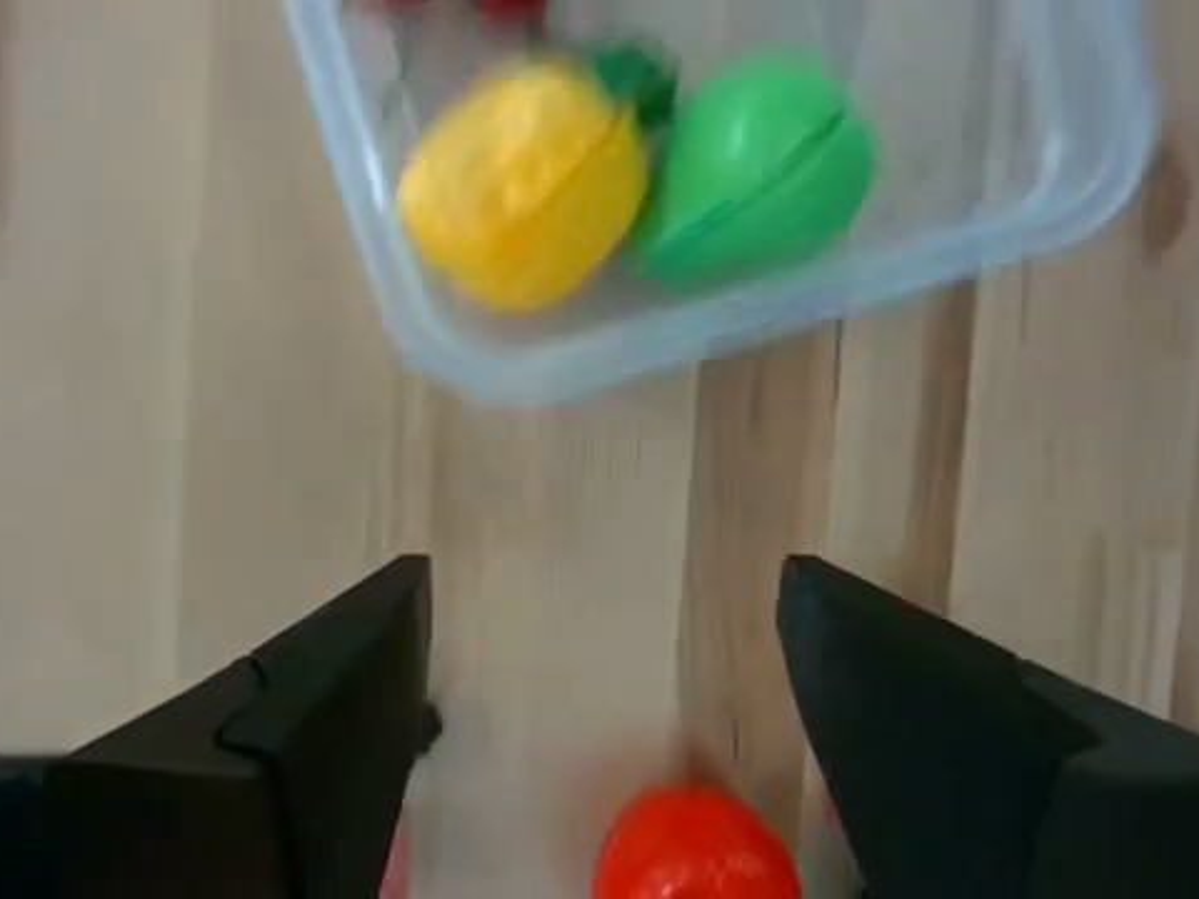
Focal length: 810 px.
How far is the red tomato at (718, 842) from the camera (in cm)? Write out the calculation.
Actual size ≈ 4.7 cm
Opposite edges: (605, 842), (780, 842)
Size in the image = 780 − 605 = 175 px
Distance from the camera = focal length × actual size ÷ size in the image = 810 × 4.7 ÷ 175 = 21.8 cm
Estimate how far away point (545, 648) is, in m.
0.23
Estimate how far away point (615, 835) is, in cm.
22.4
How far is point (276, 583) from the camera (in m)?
0.21
